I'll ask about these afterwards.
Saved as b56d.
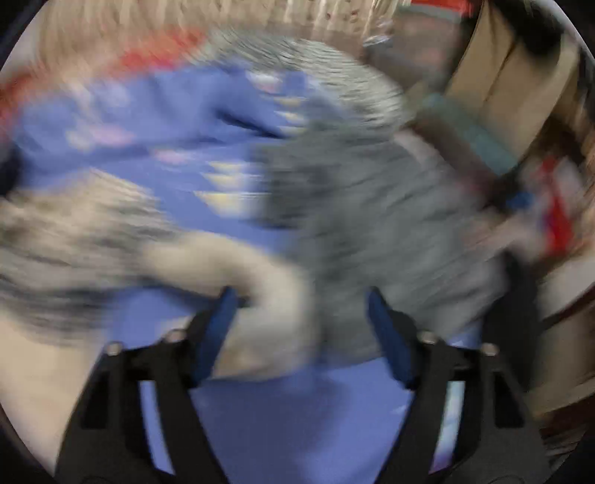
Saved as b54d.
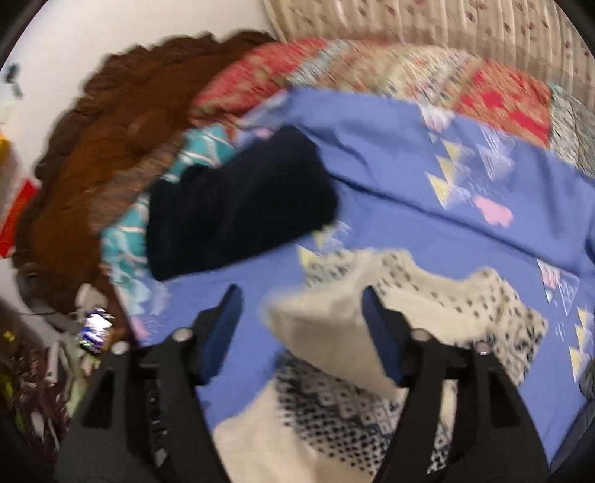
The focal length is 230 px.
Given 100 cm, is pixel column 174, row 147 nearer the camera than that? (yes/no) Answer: Yes
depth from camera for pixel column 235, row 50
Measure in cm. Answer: 81.2 cm
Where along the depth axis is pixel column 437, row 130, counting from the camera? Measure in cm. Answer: 36.1 cm
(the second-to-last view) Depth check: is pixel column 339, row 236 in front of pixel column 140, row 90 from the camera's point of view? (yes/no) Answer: Yes
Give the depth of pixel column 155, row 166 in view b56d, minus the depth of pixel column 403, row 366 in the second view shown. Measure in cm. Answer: 31.4 cm
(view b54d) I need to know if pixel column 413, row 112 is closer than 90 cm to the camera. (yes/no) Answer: Yes
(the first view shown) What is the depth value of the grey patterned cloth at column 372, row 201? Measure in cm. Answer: 24.4 cm
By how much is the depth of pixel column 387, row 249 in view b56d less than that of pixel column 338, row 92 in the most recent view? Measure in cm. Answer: 27.3 cm
